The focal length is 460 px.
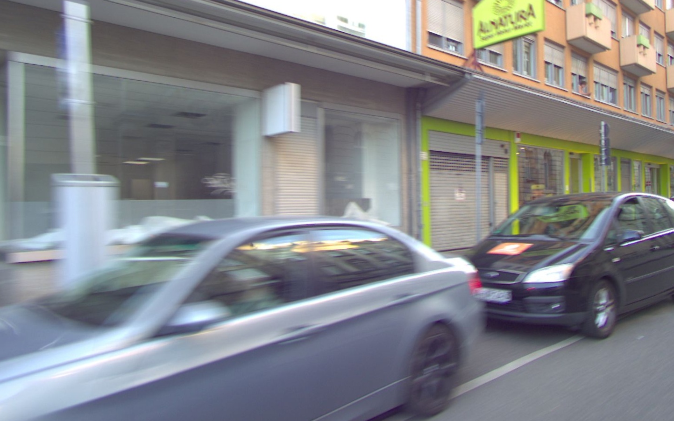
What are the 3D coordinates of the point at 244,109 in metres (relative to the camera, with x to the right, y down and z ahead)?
(-1.77, -1.85, 8.75)

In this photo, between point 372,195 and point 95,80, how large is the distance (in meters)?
6.49

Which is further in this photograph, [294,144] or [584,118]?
[584,118]

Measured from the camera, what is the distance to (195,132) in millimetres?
12749

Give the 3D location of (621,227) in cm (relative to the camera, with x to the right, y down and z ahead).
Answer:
(392, 22, 635)

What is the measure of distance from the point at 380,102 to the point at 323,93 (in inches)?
63.0

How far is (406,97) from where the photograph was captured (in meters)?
10.7

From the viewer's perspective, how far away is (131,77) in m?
6.90

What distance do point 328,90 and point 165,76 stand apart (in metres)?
3.24

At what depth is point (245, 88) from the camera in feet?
26.6

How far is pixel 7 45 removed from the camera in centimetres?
594

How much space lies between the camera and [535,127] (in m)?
13.8

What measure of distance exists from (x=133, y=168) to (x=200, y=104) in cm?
1644

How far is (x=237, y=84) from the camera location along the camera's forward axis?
8.00 meters

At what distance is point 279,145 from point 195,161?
1153 centimetres

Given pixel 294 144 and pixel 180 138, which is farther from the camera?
pixel 180 138

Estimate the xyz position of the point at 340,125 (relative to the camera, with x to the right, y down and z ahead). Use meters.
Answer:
(0.08, -2.11, 11.79)

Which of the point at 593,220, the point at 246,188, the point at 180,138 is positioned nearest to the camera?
the point at 593,220

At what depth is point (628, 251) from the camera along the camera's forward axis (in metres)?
5.25

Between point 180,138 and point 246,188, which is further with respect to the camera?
point 180,138

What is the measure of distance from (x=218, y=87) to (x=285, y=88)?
1.12 metres

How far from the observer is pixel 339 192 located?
1189 centimetres

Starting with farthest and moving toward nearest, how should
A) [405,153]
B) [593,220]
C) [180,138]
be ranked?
[180,138] > [405,153] > [593,220]
